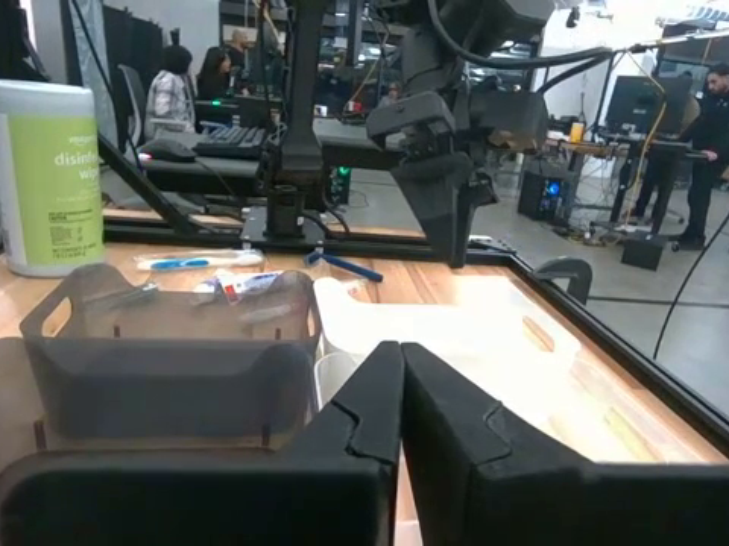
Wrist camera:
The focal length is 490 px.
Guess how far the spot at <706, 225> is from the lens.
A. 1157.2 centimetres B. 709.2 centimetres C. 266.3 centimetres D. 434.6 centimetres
D. 434.6 centimetres
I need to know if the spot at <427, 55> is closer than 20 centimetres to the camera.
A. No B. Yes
A. No
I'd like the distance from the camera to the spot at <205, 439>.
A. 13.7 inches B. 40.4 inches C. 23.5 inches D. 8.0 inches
A. 13.7 inches
